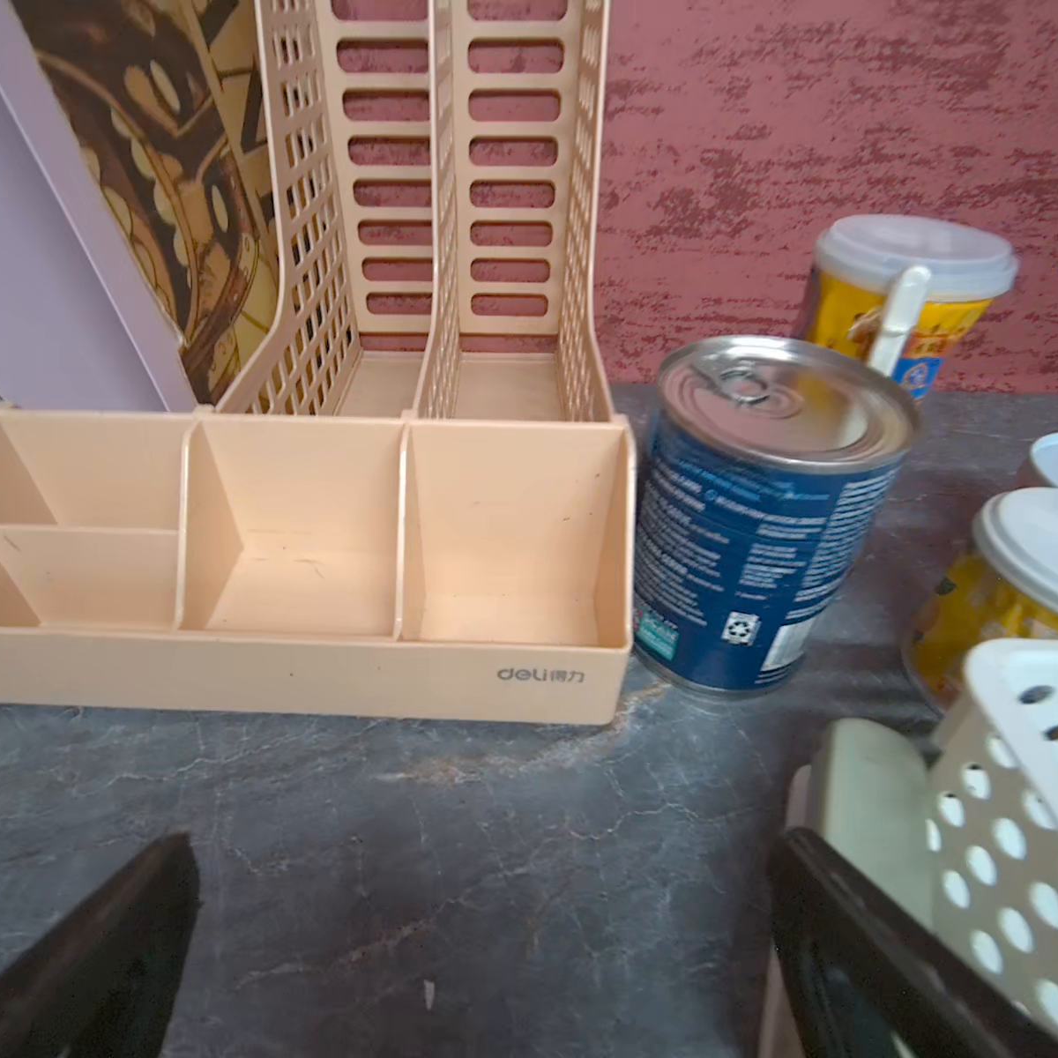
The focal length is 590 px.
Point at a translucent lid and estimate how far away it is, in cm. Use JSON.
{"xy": [867, 248], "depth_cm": 21.8}
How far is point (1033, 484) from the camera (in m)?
0.263
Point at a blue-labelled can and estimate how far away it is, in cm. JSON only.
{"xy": [784, 431], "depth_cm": 19.6}
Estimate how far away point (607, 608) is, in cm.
24.2
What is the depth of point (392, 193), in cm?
41.4
